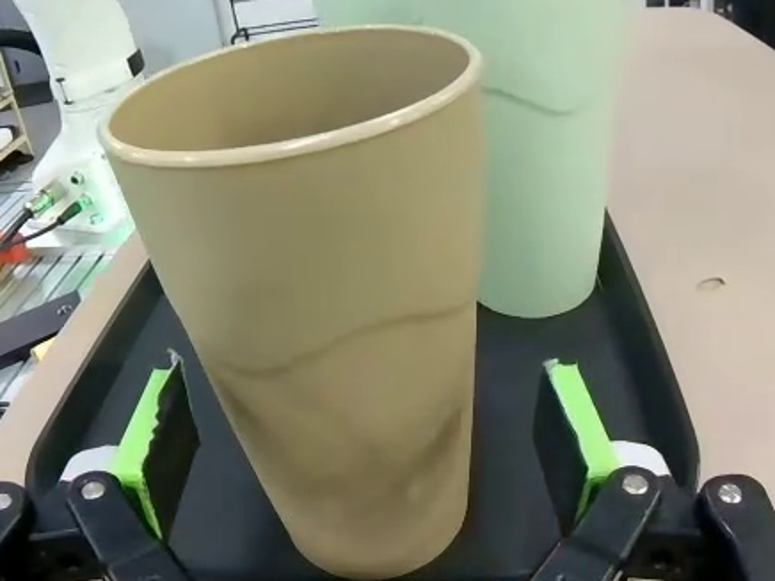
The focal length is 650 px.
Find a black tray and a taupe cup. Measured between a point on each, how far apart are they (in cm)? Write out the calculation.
Black tray: pixel (231, 541), depth: about 20.4 cm
Taupe cup: pixel (299, 175), depth: about 10.5 cm
Offset in the image plane: about 12.9 cm
Depth offset = 20.4 - 10.5 = 9.9 cm
Distance = sqrt(offset in the image plane^2 + depth offset^2) = sqrt(12.9^2 + 9.9^2) = 16.3 cm
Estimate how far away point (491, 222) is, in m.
0.27
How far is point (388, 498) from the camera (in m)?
0.16
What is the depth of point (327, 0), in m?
0.35
